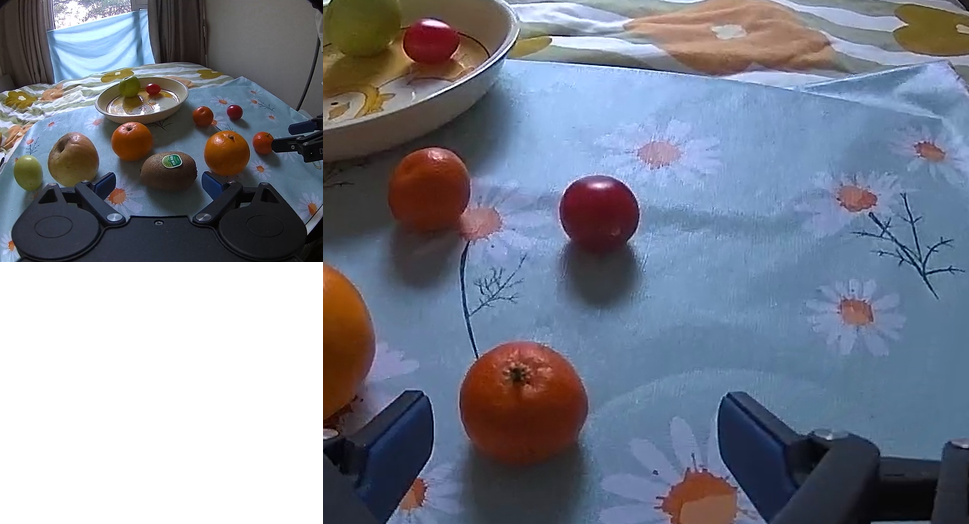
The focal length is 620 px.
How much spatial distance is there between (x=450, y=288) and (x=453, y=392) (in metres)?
0.050

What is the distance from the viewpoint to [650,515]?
0.176 m

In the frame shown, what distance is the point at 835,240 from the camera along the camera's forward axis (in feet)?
0.877

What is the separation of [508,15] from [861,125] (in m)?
0.217

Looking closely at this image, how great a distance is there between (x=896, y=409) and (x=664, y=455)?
3.27 inches

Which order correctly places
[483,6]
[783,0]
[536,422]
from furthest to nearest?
1. [783,0]
2. [483,6]
3. [536,422]

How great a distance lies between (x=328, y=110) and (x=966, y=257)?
346mm

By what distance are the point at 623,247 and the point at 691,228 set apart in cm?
3.2

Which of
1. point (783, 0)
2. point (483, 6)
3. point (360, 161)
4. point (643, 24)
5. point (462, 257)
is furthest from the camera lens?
point (783, 0)

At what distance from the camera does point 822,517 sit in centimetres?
7.2

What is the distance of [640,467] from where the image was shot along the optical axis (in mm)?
188

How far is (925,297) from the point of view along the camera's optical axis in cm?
24.3

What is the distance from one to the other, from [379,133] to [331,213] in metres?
0.045

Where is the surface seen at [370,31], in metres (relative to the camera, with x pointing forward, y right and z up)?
(0.353, -0.171, 0.147)

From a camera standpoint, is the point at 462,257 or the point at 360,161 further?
the point at 360,161

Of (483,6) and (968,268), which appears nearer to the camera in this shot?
(968,268)

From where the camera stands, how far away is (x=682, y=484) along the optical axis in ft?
0.604

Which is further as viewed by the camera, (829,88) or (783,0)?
(783,0)

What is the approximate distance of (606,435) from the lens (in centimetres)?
19.6

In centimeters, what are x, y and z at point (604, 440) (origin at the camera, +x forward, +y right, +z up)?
(19.4, -1.2, -5.7)

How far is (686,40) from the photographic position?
80.3cm

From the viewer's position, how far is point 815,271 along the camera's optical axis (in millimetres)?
254

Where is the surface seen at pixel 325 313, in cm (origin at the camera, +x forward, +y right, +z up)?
(17.3, -9.6, -1.6)
